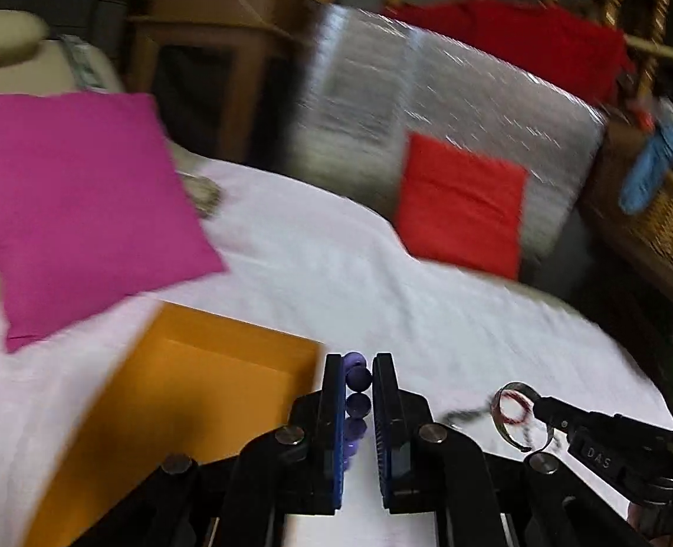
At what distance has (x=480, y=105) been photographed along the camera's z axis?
0.969m

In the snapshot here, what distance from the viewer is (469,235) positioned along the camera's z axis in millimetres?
951

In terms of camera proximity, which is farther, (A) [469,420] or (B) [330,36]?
(B) [330,36]

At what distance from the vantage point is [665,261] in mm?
630

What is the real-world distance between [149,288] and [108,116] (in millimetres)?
284

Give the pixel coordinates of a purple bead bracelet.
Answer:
(357, 389)

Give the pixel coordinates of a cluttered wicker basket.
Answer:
(672, 220)

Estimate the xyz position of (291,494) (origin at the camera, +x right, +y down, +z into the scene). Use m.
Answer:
(-0.010, 0.047, 0.067)

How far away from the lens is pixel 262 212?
0.711 metres

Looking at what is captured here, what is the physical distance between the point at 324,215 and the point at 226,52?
53.3 cm

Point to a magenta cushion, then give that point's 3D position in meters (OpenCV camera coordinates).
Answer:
(82,209), at (-0.337, -0.084, 0.390)

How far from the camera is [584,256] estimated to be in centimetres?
114.4

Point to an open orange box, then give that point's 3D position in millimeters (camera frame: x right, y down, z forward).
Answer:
(165, 398), at (-185, 133, 344)

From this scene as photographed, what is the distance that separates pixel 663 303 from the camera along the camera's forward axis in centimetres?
81.9

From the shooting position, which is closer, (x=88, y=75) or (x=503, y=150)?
(x=88, y=75)

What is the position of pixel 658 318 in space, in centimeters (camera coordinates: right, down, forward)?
(104.5, 15.2, 82.5)

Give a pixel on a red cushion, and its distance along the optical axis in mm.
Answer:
(463, 203), 974 mm

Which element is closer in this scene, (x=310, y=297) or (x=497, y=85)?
(x=310, y=297)

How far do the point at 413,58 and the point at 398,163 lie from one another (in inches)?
13.58

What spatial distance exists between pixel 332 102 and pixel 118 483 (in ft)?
3.568

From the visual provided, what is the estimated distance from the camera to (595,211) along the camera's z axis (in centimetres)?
88.4

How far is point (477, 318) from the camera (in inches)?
25.90
